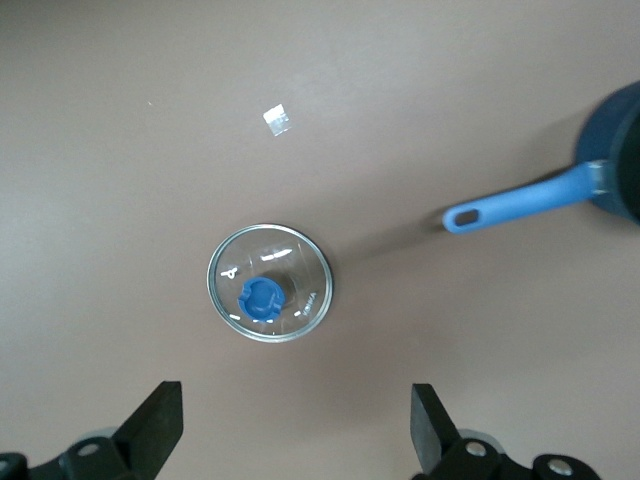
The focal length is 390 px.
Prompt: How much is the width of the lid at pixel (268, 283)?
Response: Roughly 0.172 m

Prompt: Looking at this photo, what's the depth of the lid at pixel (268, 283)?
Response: Roughly 0.485 m

